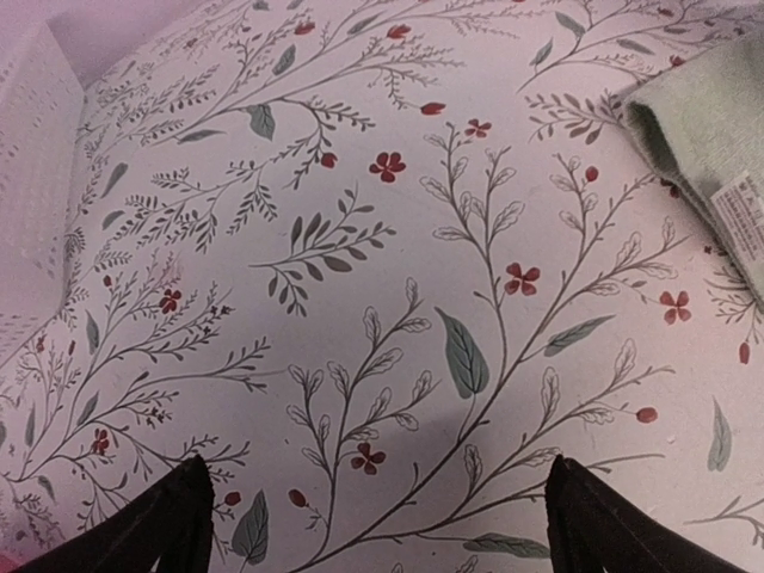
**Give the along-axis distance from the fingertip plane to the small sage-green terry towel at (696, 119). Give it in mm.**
~88 millimetres

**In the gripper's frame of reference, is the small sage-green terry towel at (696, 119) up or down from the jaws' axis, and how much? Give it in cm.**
Up by 9.4 centimetres

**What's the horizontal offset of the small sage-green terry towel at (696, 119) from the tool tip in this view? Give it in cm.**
Right by 13.9 centimetres

